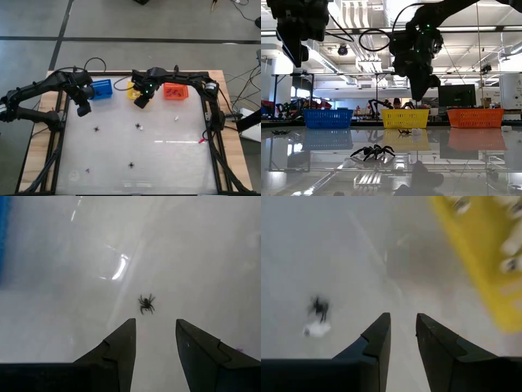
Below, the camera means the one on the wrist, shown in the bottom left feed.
Along the tool axis, the black spider at pixel 146,303 sits beyond the tool tip by 0.162 meters.
